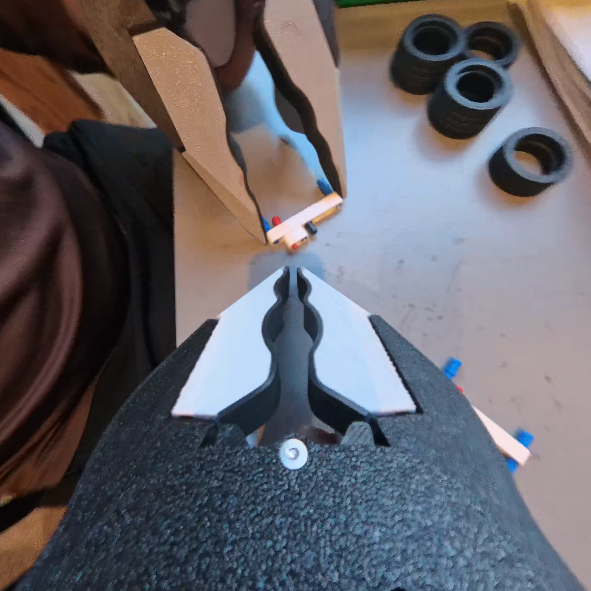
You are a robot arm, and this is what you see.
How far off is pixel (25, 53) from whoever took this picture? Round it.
Maybe 20 centimetres.

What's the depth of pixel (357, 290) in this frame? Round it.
16 centimetres, roughly.

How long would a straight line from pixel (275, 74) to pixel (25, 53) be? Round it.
Around 24 centimetres.

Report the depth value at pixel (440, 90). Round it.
16 centimetres or so.

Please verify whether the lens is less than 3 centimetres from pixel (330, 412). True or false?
False

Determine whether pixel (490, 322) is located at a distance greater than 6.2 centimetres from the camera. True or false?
True

